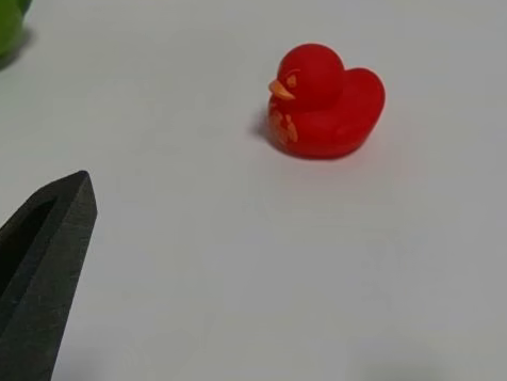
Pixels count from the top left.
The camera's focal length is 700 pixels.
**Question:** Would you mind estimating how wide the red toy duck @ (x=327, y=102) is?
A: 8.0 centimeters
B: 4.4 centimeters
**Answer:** B

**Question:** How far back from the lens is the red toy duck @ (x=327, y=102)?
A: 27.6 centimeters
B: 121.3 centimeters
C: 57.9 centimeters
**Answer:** A

